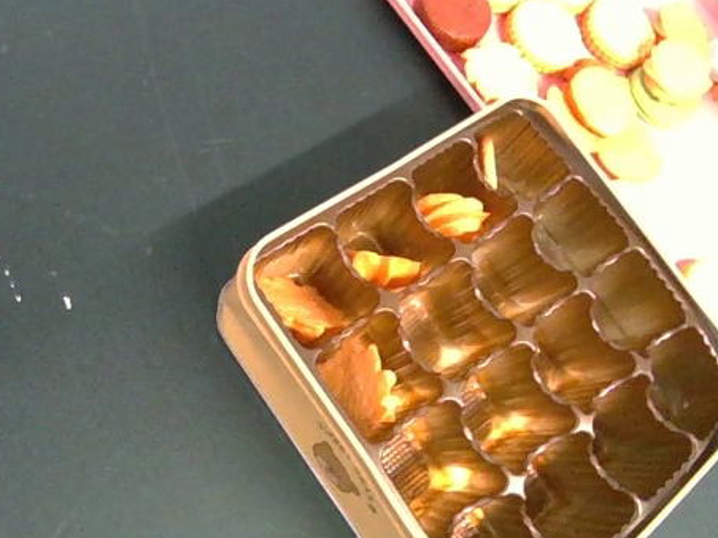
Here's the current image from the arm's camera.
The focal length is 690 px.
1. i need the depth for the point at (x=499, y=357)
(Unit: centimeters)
31.4 cm
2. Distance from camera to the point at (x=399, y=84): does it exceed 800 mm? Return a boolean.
false
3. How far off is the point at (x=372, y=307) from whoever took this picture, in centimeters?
28.9 cm
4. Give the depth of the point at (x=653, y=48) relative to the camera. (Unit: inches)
17.2 in
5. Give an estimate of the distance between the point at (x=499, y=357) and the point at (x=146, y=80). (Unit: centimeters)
21.2 cm
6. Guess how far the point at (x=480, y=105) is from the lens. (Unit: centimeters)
38.5 cm
